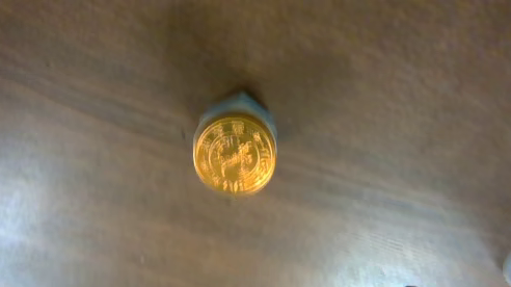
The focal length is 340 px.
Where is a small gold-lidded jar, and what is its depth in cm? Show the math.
Position in the image: (235, 134)
Opposite edges: (193, 144), (275, 144)
Apparent size = 275 - 193 = 82 px
Physical size ≈ 3.8 cm
Depth = focal length · physical size / apparent size = 340 · 3.8 / 82 = 15.8 cm
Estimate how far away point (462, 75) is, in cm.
19.2
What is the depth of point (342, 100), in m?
0.20
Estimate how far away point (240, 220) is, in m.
0.23
